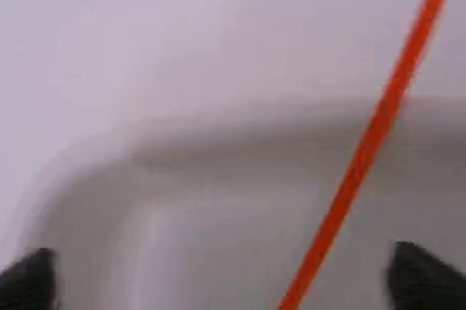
[request] lateral offset of the shallow white dish at (181, 236) from the gripper fingers?
[reply] Left 1.7 cm
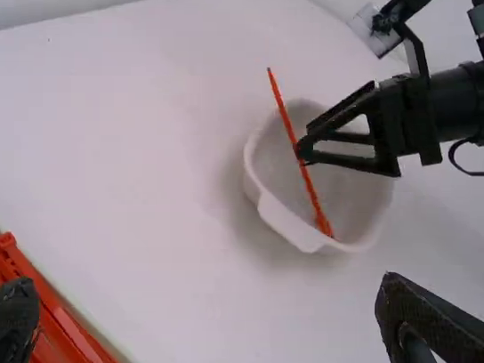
[request] lateral offset of the white bowl at (354, 197) from the gripper fingers?
[reply] Right 16.3 cm
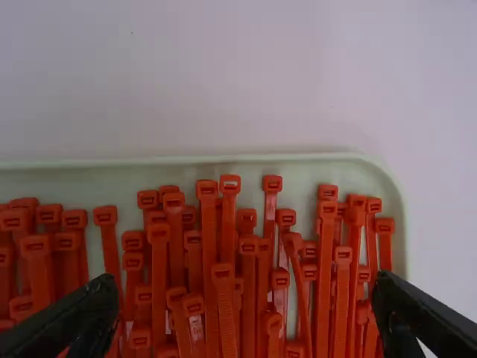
[request] lateral offset of the tray at (83, 184) from the gripper fingers?
[reply] Left 7.3 cm
